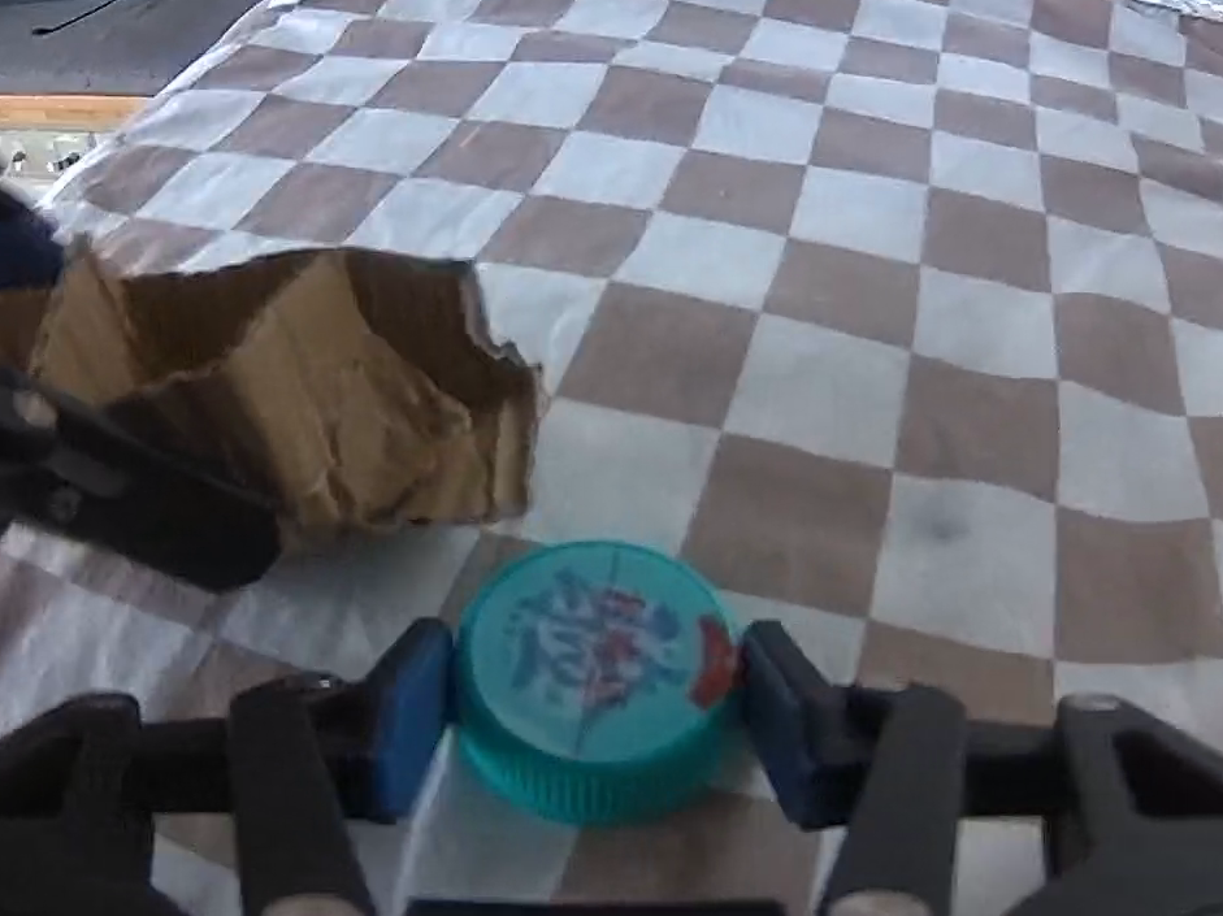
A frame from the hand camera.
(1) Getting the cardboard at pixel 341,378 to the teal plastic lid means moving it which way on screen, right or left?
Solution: right
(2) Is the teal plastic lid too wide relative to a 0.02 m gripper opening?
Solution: yep
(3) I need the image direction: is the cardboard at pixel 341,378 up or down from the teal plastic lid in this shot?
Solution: up
